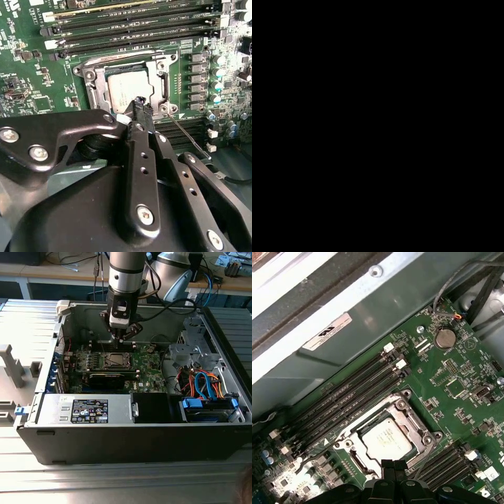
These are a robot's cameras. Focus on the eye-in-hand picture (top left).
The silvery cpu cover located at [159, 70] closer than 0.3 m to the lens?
Yep

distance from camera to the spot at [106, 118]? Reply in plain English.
Along the camera's viewing axis, the spot at [106, 118] is 0.114 m out.

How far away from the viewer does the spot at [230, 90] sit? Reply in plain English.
In camera coordinates, the spot at [230, 90] has a depth of 0.223 m.

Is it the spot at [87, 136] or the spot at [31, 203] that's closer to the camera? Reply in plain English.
Between the spot at [87, 136] and the spot at [31, 203], the lens is nearest to the spot at [31, 203].

